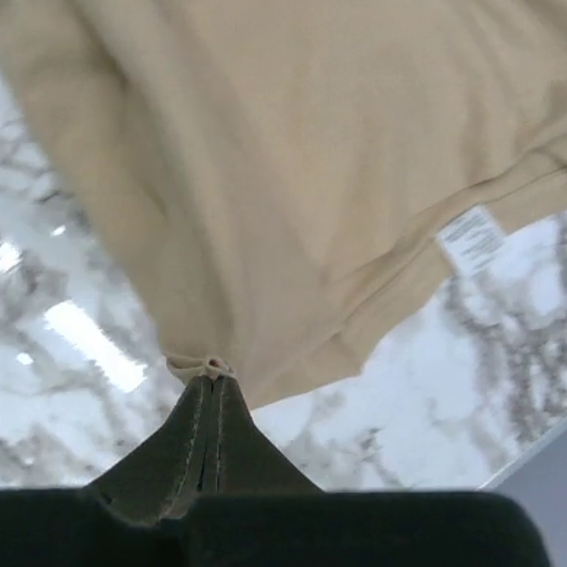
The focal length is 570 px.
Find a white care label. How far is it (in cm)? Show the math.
Position in the image: (472, 239)
Endpoints: (449, 258), (497, 223)
Span in pixels = √((497 − 449)² + (258 − 223)²) = 59 px
True span ≈ 3.3 cm
Distance = focal length × true span / span in pixels = 570 × 3.3 / 59 = 31.9 cm
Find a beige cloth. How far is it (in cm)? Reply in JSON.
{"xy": [268, 130], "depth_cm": 26.4}
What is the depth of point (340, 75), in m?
0.264
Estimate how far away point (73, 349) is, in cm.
28.3
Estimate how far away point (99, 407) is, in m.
0.295
